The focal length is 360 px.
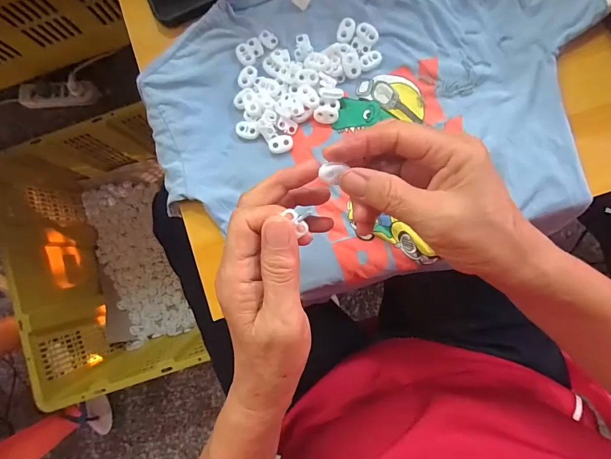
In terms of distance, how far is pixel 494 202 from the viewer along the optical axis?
0.206m

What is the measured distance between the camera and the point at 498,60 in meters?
0.323

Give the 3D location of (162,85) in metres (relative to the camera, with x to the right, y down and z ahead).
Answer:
(-0.136, -0.137, 0.337)

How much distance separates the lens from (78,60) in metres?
0.858

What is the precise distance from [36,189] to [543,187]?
0.876 meters

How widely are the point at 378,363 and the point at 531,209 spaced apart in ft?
0.691

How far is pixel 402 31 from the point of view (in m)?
0.331

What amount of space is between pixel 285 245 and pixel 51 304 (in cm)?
70.8

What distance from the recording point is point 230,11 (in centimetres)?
32.9

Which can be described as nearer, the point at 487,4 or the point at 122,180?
the point at 487,4

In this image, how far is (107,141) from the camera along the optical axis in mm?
700

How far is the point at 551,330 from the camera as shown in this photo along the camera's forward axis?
0.872ft

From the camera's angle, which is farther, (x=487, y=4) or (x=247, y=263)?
(x=487, y=4)

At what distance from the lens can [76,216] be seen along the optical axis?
2.757ft

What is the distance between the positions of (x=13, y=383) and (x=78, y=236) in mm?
393

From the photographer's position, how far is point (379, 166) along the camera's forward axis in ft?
0.822

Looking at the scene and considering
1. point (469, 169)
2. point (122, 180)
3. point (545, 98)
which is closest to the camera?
point (469, 169)

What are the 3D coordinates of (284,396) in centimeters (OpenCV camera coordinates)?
(-1.3, 10.4, 23.0)

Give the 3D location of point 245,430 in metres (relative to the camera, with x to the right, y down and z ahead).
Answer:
(-0.038, 0.129, 0.238)

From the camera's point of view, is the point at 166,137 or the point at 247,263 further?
the point at 166,137

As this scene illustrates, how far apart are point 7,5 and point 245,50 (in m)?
0.660

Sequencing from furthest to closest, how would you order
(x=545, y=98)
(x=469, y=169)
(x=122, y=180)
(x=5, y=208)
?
(x=122, y=180) → (x=5, y=208) → (x=545, y=98) → (x=469, y=169)

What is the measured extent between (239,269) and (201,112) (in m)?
0.196
